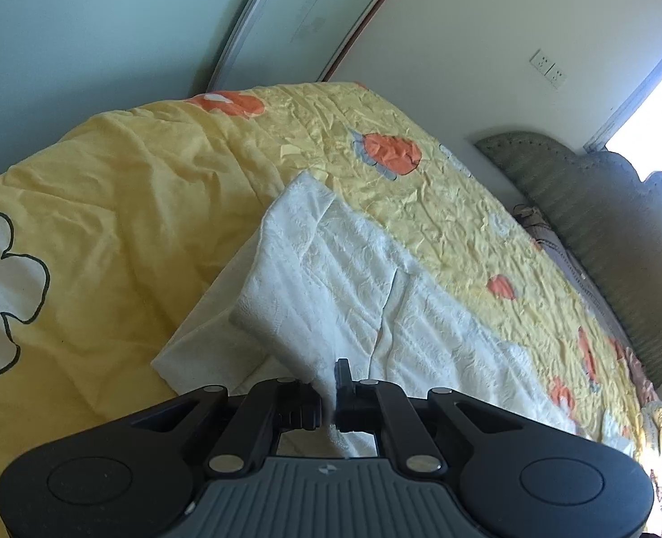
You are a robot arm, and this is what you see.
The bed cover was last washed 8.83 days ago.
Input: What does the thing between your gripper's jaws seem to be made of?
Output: Soft white fabric
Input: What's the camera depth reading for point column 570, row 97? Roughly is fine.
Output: 1067 millimetres or so.
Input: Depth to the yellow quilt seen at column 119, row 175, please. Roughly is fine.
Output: Looks like 186 millimetres.
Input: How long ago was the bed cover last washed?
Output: 8.83 days ago
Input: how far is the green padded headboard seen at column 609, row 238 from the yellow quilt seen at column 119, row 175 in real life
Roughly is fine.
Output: Around 1845 millimetres.
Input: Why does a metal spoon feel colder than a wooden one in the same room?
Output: Metal conducts heat away from your hand faster than wood does.
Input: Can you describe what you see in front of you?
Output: My black gripper is holding up part of a folded white cloth on a bed with a patterned yellow cover, with a padded headboard and a wall socket in the background.
